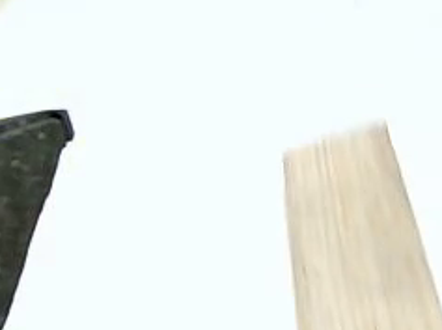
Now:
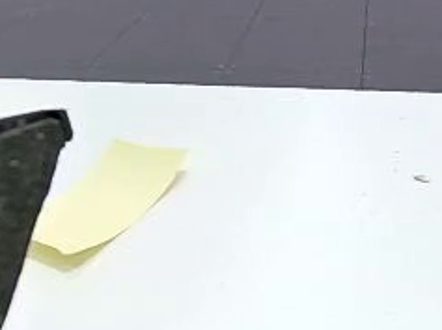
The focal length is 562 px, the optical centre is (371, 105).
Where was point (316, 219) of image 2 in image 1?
out of view
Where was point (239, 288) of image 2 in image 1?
[87, 60]
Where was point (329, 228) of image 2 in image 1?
[173, 0]
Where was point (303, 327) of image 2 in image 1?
[154, 77]
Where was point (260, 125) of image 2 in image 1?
out of view
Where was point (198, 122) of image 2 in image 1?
out of view
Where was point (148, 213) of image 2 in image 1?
out of view
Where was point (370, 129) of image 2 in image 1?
out of view
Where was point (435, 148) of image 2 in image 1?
out of view
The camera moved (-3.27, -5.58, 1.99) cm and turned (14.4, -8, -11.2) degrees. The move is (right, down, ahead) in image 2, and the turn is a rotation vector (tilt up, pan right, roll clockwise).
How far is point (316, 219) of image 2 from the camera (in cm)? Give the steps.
Match in image 1: out of view, so can't triangulate
Estimated depth: about 29.0 cm
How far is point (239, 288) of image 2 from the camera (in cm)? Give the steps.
Match in image 1: (87, 60)
Lens distortion: small
With the camera's turn undone = (87, 60) rotated by (-14.4, 8, 11.2) degrees = (179, 156)
Parallax in y = 156 - 288 = -132 px
Pixels from centre = 156 - 105 = 51 px
Depth = (focal length * move down - pixels from centre * move ahead) / parallax = (562 * (-5.58) - 51 * 1.99) / (-132) = (-3135.96 - 101.49) / (-132) = -3237.45 / (-132) = 24.5 cm
